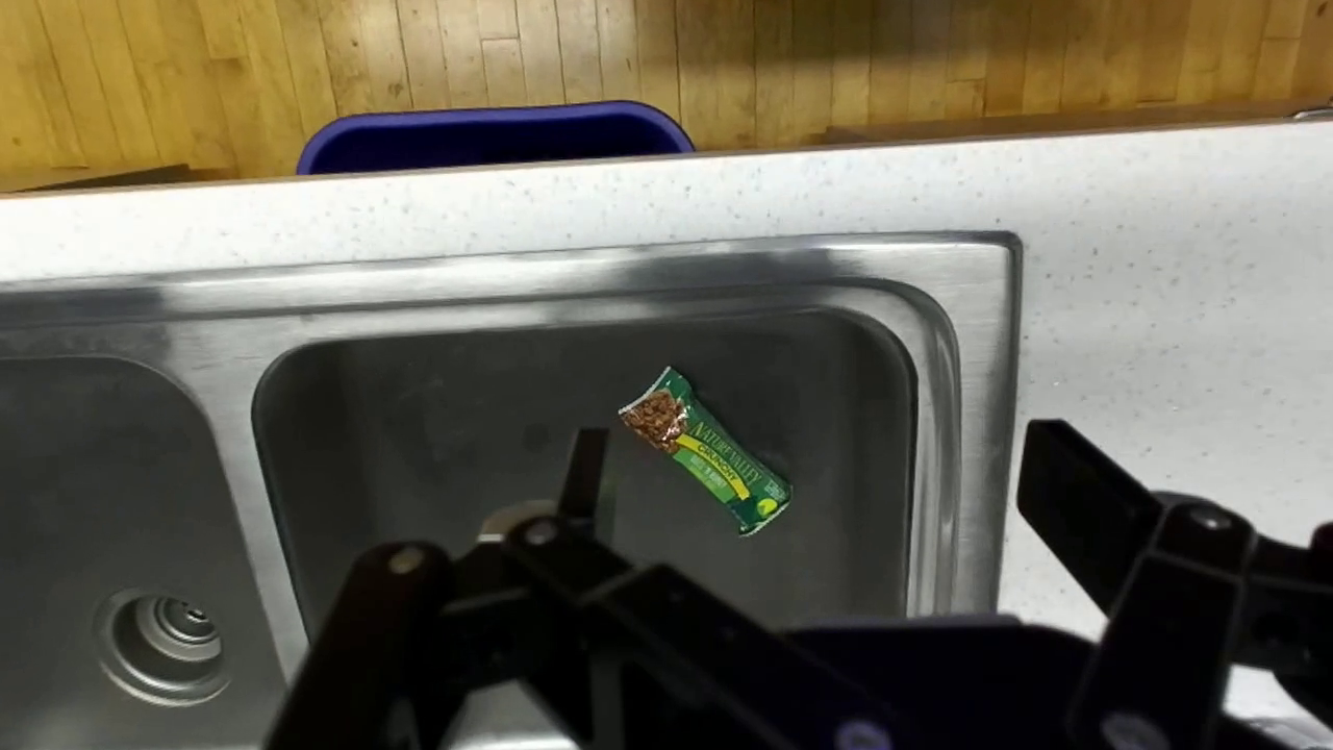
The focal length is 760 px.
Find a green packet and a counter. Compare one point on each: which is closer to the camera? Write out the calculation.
Green packet: pixel (713, 453), depth ≈ 52.7 cm
Counter: pixel (1177, 313), depth ≈ 38.6 cm
Compare the depths: 38.6 < 52.7
Answer: counter
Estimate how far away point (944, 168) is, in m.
0.362
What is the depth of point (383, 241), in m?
0.377
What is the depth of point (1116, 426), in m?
0.407
